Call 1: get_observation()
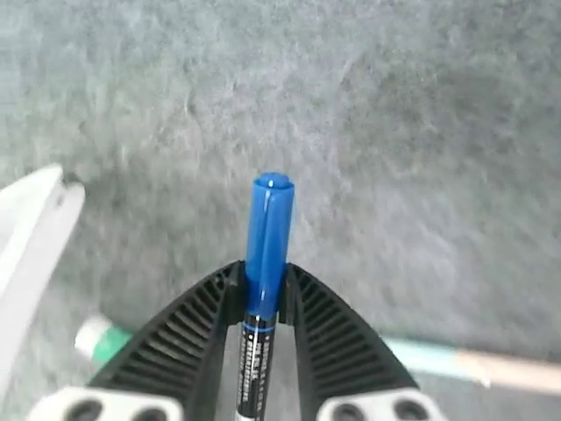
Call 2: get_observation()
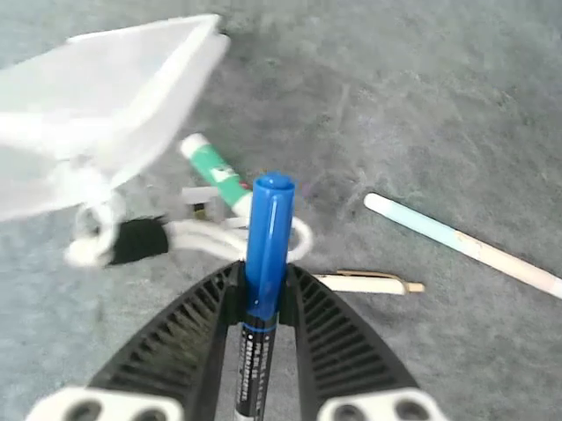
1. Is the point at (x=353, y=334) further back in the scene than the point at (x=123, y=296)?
No.
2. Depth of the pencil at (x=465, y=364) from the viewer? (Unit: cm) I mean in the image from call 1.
Around 19.6 cm.
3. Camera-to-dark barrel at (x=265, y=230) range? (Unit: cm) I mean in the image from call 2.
11.8 cm, roughly.
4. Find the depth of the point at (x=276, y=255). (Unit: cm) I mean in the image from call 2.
I'd estimate 12.1 cm.
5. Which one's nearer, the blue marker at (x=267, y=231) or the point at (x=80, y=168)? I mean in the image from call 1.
The blue marker at (x=267, y=231), it seems.
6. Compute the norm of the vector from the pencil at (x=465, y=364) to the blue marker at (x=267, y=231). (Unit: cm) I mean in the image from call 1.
14.0 cm or so.
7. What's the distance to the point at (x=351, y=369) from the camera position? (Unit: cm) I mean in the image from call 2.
8.7 cm from the camera.
